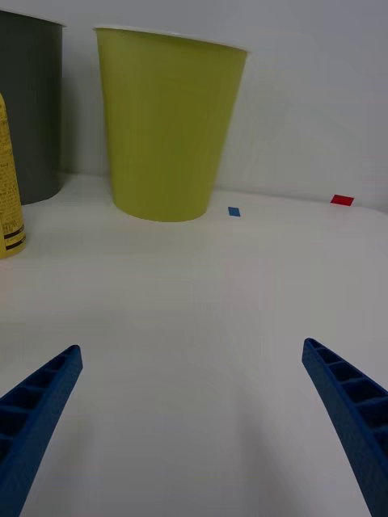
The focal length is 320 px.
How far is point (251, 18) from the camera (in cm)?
48.2
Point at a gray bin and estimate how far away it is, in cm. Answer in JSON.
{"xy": [27, 114], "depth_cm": 39.9}
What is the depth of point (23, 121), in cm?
39.9
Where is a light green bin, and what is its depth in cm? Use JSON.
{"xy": [169, 130], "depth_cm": 39.7}
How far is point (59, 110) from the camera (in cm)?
45.8
